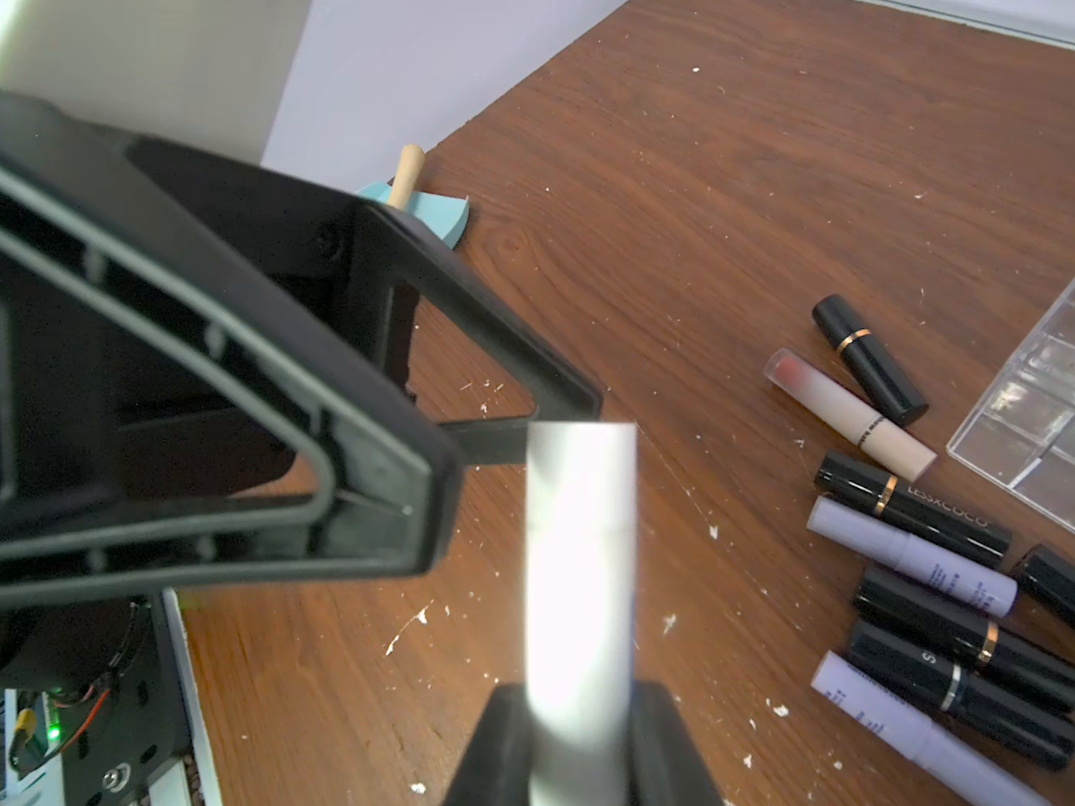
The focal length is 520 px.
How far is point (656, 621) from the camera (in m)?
0.268
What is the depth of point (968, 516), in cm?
24.3
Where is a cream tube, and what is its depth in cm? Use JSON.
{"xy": [888, 445], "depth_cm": 26.8}
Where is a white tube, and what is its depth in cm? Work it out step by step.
Position in the image: (574, 577)
Edge pixels: (526, 648), (631, 648)
Size in the image = 631 - 526 = 105 px
Real size ≈ 1.8 cm
Distance from the camera = focal length · real size / size in the image = 520 · 1.8 / 105 = 8.9 cm
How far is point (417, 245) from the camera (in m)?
0.133
